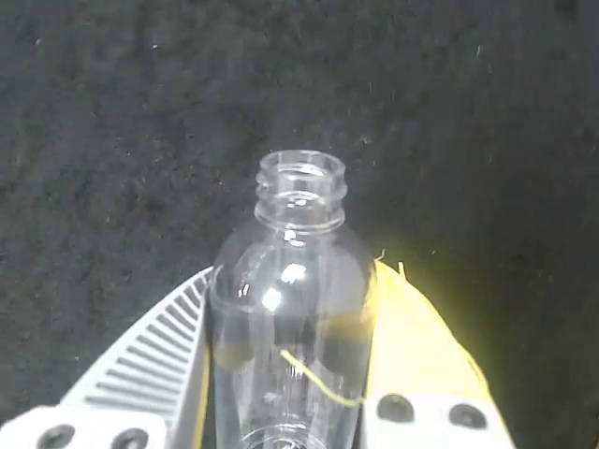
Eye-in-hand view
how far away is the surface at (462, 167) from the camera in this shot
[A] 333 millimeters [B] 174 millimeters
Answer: [B] 174 millimeters
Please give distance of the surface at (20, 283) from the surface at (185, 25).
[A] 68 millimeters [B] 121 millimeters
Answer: [B] 121 millimeters
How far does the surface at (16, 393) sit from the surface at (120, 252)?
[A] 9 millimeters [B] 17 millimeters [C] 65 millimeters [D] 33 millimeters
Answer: [C] 65 millimeters
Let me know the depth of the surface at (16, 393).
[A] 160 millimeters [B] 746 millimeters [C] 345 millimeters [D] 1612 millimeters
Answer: [A] 160 millimeters
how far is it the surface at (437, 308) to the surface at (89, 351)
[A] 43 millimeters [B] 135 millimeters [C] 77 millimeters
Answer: [B] 135 millimeters
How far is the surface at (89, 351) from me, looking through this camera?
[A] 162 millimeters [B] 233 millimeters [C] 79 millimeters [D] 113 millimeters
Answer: [A] 162 millimeters
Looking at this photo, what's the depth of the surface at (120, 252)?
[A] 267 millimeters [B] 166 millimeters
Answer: [B] 166 millimeters
